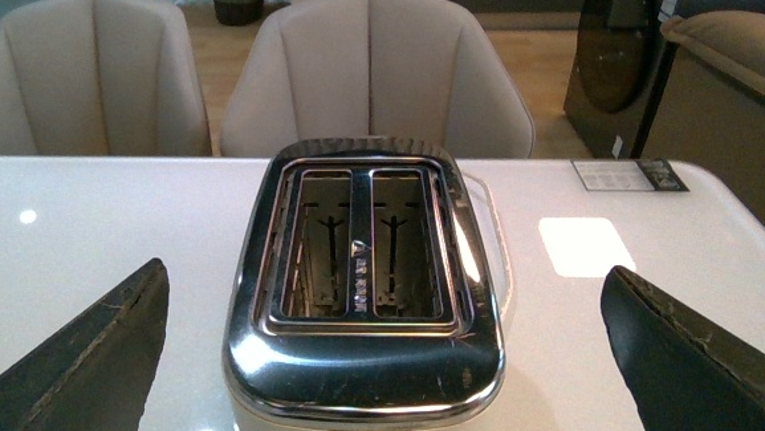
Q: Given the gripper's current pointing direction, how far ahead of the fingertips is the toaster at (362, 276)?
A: roughly 158 mm
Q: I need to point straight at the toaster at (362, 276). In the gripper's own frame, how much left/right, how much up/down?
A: 4 mm to the right, 143 mm down
